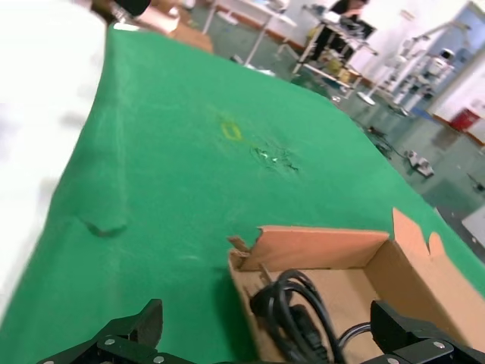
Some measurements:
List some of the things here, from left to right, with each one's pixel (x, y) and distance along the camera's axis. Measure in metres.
- white table: [51, 61], 0.370 m
- coiled black power cable: [292, 328], 0.203 m
- open cardboard box: [349, 269], 0.339 m
- red box: [465, 118], 5.810 m

